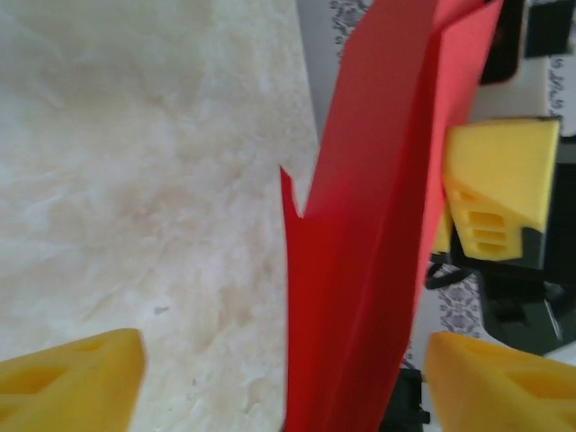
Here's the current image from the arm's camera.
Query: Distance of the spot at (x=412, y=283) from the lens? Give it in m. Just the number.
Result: 0.075
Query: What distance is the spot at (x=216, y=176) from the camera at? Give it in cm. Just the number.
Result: 32.5
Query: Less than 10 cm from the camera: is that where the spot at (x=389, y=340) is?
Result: yes
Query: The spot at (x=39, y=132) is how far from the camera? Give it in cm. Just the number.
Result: 18.1
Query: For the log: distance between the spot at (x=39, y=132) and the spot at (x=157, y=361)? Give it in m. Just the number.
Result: 0.160
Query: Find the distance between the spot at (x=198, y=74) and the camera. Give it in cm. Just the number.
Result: 31.1
